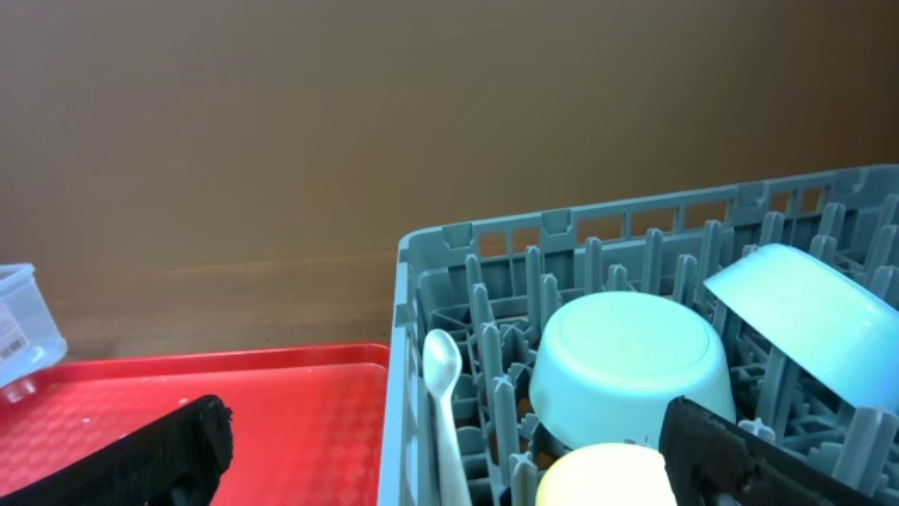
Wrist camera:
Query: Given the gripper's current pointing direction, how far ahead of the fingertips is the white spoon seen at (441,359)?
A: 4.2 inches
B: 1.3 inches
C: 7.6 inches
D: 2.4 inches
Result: C
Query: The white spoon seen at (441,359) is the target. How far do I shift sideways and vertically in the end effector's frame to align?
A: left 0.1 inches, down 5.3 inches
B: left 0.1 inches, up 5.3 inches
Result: A
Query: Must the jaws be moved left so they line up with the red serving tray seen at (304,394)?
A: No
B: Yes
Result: B
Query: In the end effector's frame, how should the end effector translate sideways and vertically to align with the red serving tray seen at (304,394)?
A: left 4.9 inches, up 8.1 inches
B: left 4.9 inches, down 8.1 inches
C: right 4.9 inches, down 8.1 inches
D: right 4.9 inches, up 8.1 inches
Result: B
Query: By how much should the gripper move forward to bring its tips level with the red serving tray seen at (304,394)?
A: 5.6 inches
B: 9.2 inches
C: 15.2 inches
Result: B
